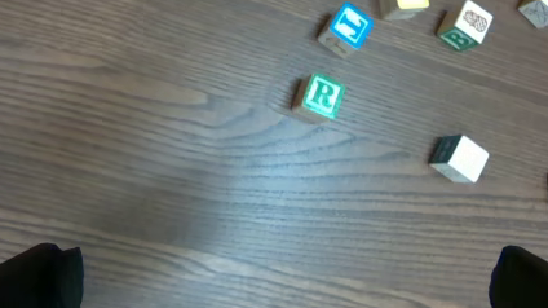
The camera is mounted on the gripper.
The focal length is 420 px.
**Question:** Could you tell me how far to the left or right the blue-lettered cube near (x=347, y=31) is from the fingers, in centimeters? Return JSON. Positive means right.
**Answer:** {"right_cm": 6.5}

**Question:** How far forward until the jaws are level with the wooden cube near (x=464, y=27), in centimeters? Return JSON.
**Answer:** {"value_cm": 29.9}

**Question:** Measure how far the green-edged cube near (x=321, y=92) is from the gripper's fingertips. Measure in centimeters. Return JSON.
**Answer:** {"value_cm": 24.9}

